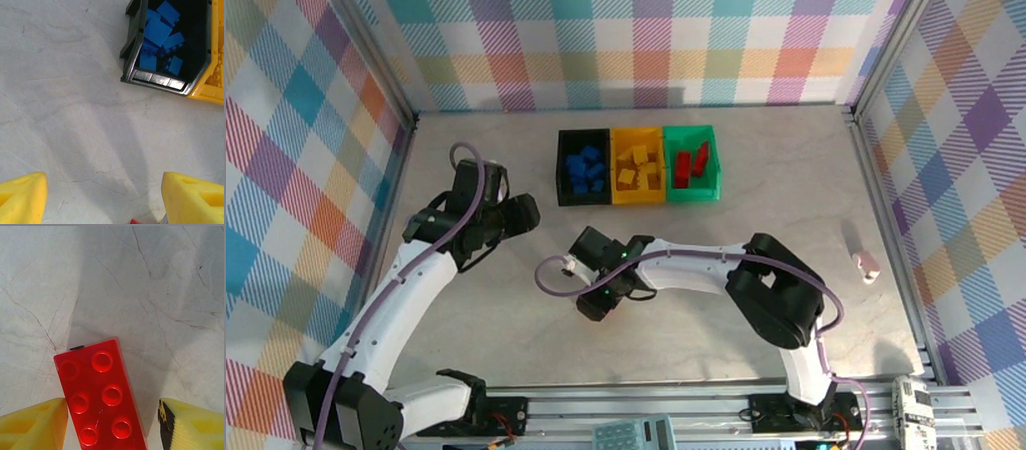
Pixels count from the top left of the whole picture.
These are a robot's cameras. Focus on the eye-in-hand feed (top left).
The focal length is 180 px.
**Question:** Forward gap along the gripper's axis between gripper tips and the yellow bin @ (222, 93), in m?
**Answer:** Roughly 0.227m

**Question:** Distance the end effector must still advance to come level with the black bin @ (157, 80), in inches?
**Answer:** Roughly 8.4in

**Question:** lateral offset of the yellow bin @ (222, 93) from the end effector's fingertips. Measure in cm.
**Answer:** 20.6cm right

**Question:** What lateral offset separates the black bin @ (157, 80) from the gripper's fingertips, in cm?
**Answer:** 8.6cm right

